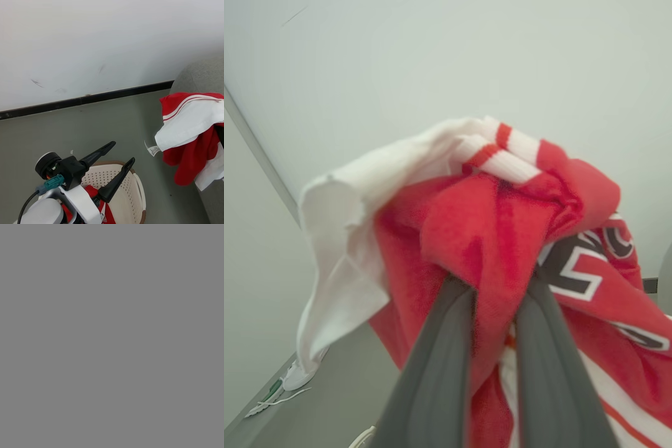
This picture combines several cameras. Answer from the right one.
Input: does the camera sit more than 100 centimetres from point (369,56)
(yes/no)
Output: No
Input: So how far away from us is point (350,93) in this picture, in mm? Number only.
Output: 747
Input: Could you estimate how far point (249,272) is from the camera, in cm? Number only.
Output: 83.6
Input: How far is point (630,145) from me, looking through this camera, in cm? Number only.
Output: 55.5
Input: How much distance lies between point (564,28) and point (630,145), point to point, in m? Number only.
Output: 0.244
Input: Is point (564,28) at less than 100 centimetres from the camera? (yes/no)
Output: Yes
